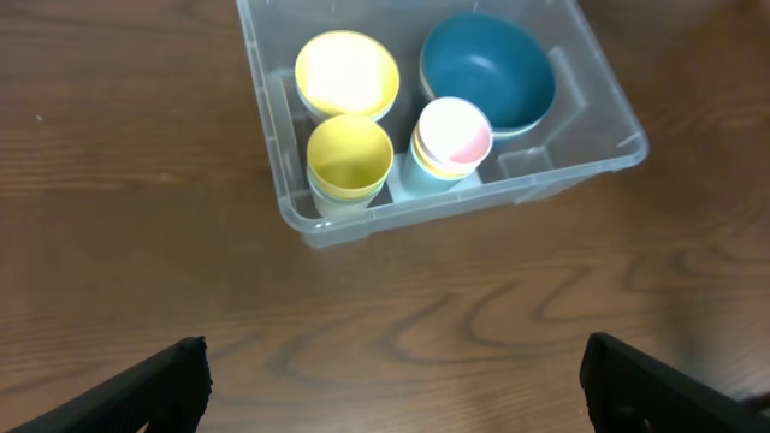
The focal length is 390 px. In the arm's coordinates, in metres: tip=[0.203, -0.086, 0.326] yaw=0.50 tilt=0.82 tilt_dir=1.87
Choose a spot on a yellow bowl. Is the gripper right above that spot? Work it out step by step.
Yellow bowl: pixel (349, 144)
Spot straight below the gripper: (316, 356)
Offset right in the image ≈ 0.011 m
Offset up in the image ≈ 0.185 m
Image right, in the arm's axes = (cos(yaw), sin(yaw)) = (cos(0.50), sin(0.50)) = (0.878, 0.479)
Image up, in the arm's axes = (-sin(yaw), cos(yaw)) = (-0.479, 0.878)
Move = offset right × image right + offset up × image up = 0.011 × (0.878, 0.479) + 0.185 × (-0.479, 0.878) = (-0.079, 0.168) m
Goal = tip + move = (0.203, -0.086) + (-0.079, 0.168) = (0.124, 0.082) m
Length of the move = √((-0.079)² + 0.168²) = 0.186 m
Lined up (within 0.02 m)? 0.186 ≥ 0.02, so no
